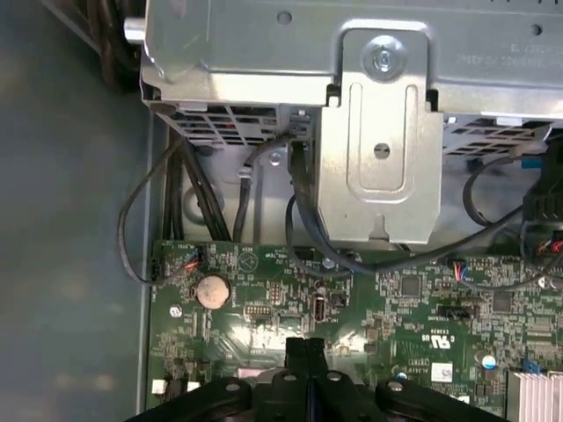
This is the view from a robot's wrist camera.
Query: To tow the green circuit board located at (423, 299) further from the centre of the photo, which side of it should the rope be tied to, left or right?
Options: left | right
Result: right
Query: Would you need to subtract from the green circuit board located at (423, 299)'s x-coordinate to reach the centre's x?
Options: no | yes
Result: yes
